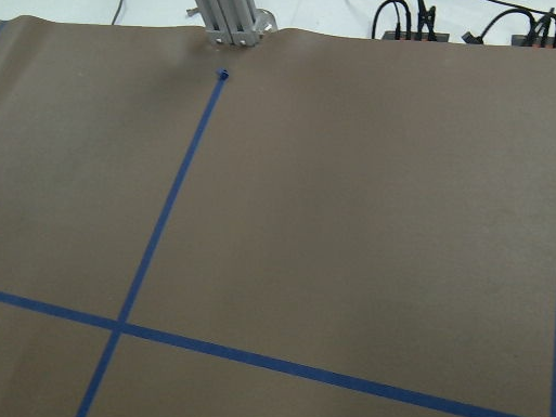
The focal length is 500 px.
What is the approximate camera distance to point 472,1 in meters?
0.721

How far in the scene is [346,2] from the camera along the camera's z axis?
772 millimetres

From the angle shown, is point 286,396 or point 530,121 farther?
point 530,121

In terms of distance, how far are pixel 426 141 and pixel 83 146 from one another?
0.395 m

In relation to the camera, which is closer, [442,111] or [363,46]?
[442,111]

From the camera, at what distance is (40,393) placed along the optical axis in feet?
1.564

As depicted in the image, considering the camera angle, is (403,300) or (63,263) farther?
(63,263)

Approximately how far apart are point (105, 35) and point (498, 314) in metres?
0.595

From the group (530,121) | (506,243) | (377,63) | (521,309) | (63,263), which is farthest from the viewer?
(377,63)

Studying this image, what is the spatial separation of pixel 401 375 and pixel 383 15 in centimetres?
54.0

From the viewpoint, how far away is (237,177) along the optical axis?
541 millimetres

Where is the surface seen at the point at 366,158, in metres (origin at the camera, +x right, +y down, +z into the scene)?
(0.092, -0.052, 0.518)

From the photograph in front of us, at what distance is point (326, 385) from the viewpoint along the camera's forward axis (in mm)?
426

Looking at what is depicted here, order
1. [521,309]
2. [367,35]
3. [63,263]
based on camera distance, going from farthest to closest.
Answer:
[367,35] > [63,263] > [521,309]

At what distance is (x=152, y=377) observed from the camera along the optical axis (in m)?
0.461

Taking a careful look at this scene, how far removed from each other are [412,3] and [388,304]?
501 mm

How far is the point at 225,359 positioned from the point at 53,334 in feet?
0.593

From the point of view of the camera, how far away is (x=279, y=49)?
0.613 metres

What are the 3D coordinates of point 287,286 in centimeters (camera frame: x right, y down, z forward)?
(0.9, 7.4, 47.3)

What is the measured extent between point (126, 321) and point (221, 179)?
0.173 m

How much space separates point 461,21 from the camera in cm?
71.0

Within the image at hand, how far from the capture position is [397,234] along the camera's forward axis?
0.474 meters

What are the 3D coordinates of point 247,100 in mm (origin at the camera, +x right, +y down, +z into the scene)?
(-35, -126, 587)
